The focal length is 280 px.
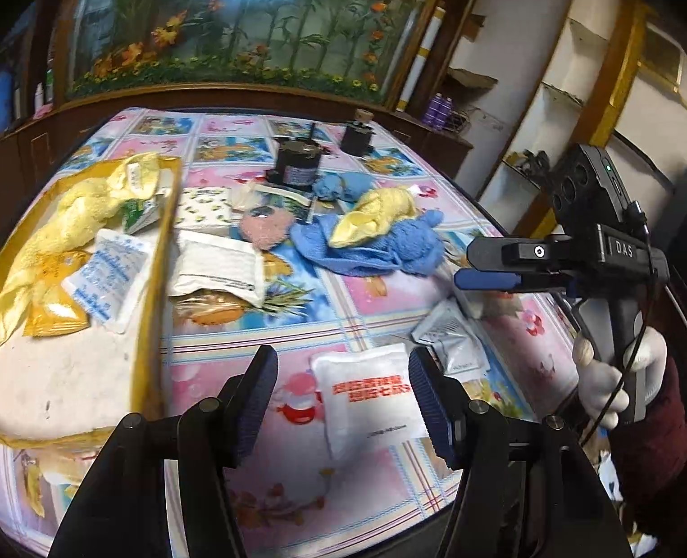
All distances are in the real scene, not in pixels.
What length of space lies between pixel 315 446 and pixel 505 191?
153.8cm

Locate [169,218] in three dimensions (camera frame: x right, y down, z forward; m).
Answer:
(-0.134, -0.048, 0.180)

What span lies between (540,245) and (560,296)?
14.61 inches

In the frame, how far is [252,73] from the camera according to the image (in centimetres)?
98.5

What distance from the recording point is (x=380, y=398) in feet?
0.578

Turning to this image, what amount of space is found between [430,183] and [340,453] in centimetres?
47.3

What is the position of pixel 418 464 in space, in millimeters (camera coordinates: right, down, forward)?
(49, 120, 147)

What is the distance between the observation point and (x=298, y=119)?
0.606 metres

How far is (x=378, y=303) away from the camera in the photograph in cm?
24.1

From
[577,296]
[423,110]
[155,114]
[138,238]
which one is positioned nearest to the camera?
[577,296]

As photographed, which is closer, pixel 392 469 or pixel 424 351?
pixel 424 351

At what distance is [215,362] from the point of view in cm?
15.9

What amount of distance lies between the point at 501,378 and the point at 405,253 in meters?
0.154

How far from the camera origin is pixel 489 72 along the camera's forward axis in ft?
4.044

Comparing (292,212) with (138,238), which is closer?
(138,238)

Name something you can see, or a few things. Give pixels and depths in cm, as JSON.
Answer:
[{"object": "white pouch", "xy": [220, 266], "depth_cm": 19.4}, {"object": "blue towel", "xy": [368, 248], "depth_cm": 26.4}, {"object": "yellow towel", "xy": [377, 212], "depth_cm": 28.0}, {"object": "gold tray", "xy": [165, 243], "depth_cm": 16.4}, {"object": "silver packet", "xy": [449, 338], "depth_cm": 21.3}, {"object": "patterned pack", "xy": [206, 207], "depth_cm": 22.9}]

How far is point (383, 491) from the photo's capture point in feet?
0.423

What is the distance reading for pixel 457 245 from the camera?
14.45 inches
